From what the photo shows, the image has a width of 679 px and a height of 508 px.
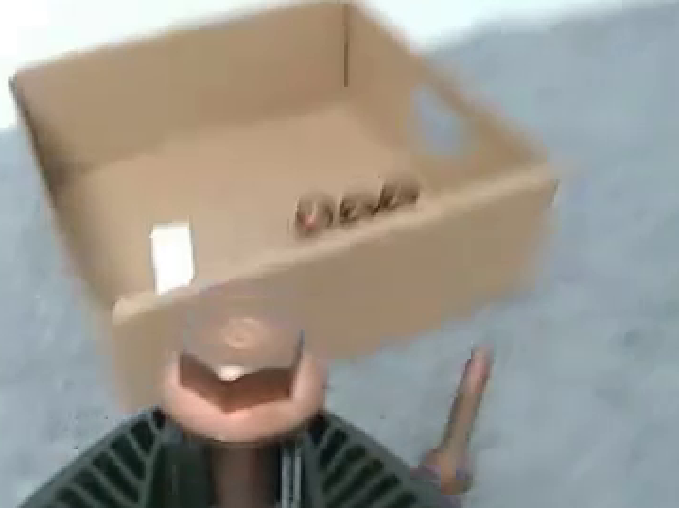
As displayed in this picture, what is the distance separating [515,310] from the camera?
392 millimetres

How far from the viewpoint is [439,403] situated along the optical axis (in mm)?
351

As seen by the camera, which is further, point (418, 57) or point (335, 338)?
point (418, 57)

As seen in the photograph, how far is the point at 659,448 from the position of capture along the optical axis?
339 millimetres

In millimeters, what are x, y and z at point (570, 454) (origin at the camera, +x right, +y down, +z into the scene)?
(89, 77, 335)

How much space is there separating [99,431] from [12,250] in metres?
0.127

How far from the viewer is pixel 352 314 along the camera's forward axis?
35.0 centimetres

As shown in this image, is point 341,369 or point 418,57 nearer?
point 341,369

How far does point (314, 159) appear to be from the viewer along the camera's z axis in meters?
0.472

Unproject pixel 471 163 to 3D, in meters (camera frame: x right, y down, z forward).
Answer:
(0.063, -0.043, 0.411)

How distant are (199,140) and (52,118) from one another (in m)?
0.085

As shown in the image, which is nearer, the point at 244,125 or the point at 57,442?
the point at 57,442

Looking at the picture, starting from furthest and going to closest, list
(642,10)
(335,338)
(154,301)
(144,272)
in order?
(642,10) > (144,272) > (335,338) > (154,301)

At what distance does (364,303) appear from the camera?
349 millimetres

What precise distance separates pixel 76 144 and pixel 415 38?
9.60 inches

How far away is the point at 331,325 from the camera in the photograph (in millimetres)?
348

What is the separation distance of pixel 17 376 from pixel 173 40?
0.194 metres

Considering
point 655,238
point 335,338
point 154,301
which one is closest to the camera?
point 154,301

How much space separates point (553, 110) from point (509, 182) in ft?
0.614

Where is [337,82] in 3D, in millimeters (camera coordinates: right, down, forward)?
(-1, -102, 509)

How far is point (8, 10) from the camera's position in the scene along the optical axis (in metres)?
0.460

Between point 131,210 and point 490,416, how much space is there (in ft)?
0.686

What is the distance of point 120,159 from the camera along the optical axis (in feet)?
1.528
